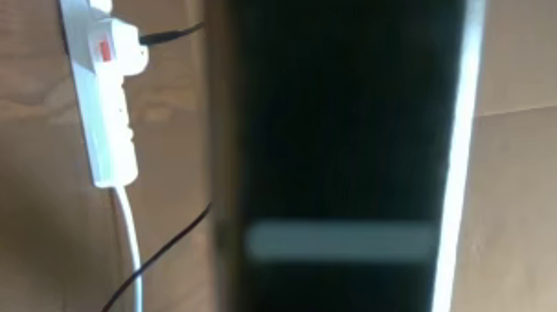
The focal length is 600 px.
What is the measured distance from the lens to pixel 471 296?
0.926 meters

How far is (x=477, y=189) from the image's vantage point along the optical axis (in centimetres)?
92.2

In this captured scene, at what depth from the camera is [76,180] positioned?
21.18 inches

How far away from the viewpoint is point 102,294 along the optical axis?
54.9 cm

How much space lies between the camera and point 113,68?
1.831ft

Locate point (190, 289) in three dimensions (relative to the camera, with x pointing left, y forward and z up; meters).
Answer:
(0.117, 0.799, -0.179)

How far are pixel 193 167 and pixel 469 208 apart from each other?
0.433 metres

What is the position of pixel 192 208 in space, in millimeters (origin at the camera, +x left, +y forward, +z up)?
(122, 862, -76)

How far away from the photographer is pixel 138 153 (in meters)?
0.693

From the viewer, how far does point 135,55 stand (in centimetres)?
56.9

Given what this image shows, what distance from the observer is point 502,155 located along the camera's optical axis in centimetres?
91.4

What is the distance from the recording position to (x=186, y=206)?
33.22 inches

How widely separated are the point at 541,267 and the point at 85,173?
0.703m

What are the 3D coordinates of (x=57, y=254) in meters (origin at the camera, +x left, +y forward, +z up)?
(0.176, 0.486, -0.080)

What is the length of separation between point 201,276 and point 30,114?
443 millimetres
